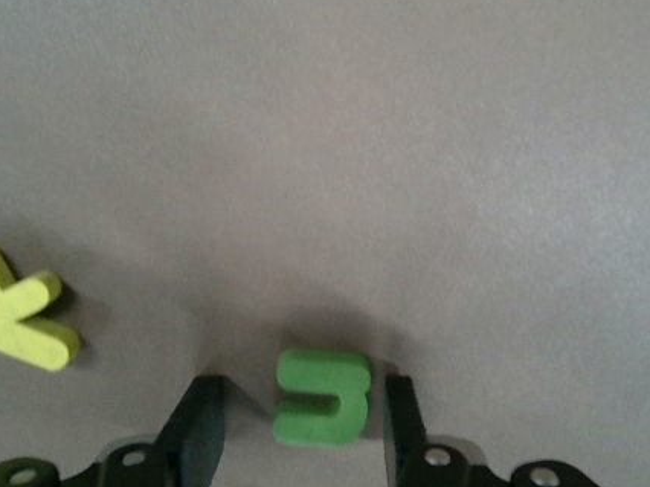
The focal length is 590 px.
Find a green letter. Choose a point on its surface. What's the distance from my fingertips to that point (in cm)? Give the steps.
Where the fingertips would meet: at (301, 428), depth ~ 16.4 cm
Green letter: at (322, 396), depth ~ 15.6 cm
Ahead = object depth - fingertip depth = 15.6 - 16.4 = -0.8 cm
Right of the fingertips ~ 0.6 cm
Down from the fingertips ~ -1.2 cm
Straight-line distance = sqrt(ahead**2 + right**2 + down**2) = sqrt((-0.8)**2 + 0.6**2 + (-1.2)**2) = 1.6 cm
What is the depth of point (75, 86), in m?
0.142
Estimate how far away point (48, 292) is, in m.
0.142
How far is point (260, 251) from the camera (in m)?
0.150
